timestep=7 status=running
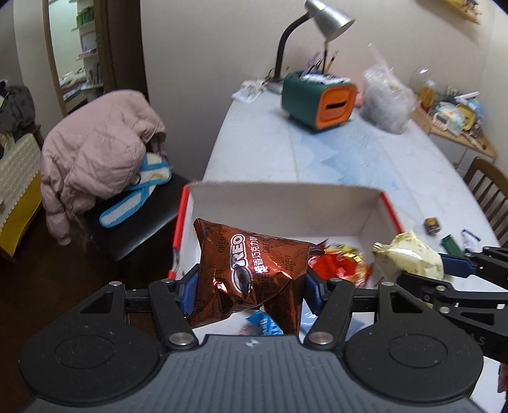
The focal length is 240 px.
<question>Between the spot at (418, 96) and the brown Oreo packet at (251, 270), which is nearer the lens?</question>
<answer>The brown Oreo packet at (251, 270) is closer.</answer>
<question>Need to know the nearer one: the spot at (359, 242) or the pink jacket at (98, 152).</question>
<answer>It's the spot at (359, 242).</answer>
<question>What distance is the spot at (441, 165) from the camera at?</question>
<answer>Roughly 59.2 cm from the viewpoint.</answer>
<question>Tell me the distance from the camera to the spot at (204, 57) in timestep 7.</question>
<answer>Depth: 88.8 cm.</answer>
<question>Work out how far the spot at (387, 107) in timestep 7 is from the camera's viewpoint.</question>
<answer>Close to 63.2 cm.</answer>
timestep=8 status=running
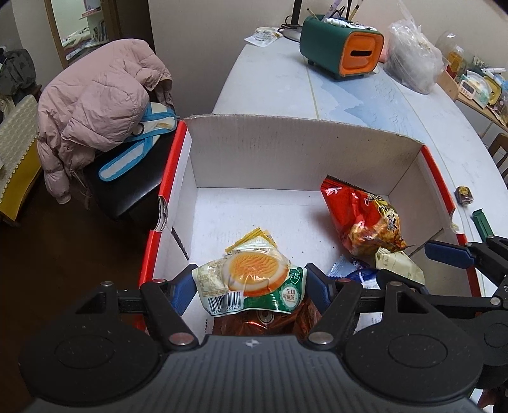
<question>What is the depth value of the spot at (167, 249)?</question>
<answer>16.7 cm.</answer>
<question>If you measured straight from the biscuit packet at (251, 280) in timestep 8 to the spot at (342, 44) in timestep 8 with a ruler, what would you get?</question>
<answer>52.0 cm</answer>
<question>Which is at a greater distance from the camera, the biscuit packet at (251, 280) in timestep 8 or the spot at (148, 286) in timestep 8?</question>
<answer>I think the biscuit packet at (251, 280) in timestep 8.</answer>
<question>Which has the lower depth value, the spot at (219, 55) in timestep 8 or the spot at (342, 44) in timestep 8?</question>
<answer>The spot at (342, 44) in timestep 8.</answer>
